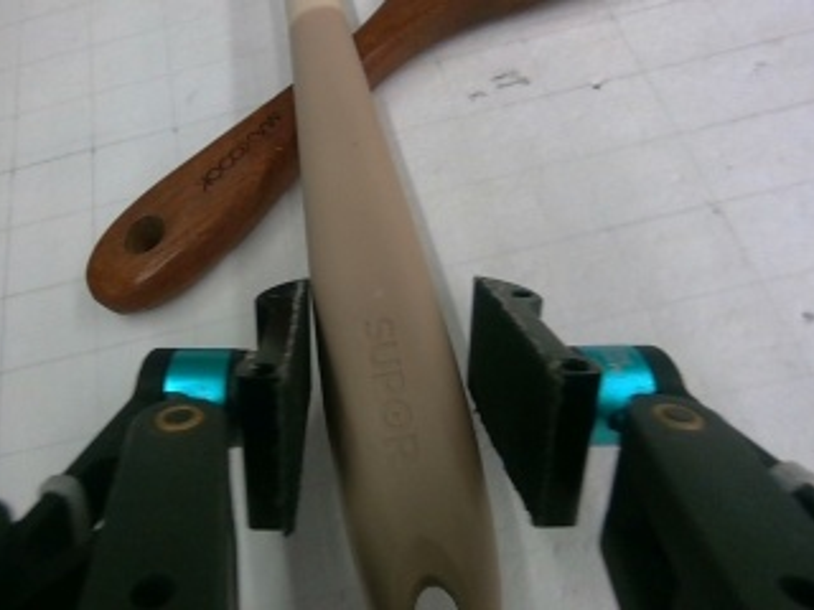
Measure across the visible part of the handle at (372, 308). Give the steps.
Actual size ≈ 1.9 cm
Edges: (320, 319), (437, 295)
Apparent size = √((437 − 320)² + (319 − 295)²) = 119 px
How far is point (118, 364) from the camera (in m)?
0.125
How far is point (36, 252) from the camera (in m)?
0.140
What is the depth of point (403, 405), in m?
0.078
